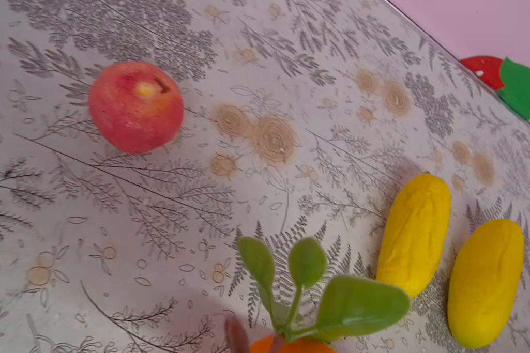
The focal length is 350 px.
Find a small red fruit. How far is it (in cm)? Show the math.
Position in the image: (136, 97)
Endpoints: (97, 126), (175, 83)
Span in the image = sqrt((175 - 97)^2 + (126 - 83)^2) = 89 px
Physical span ≈ 5.5 cm
Distance = focal length * physical span / span in the image = 350 * 5.5 / 89 = 21.6 cm
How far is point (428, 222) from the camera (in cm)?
30.3
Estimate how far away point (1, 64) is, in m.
0.236
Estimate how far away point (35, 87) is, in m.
0.241
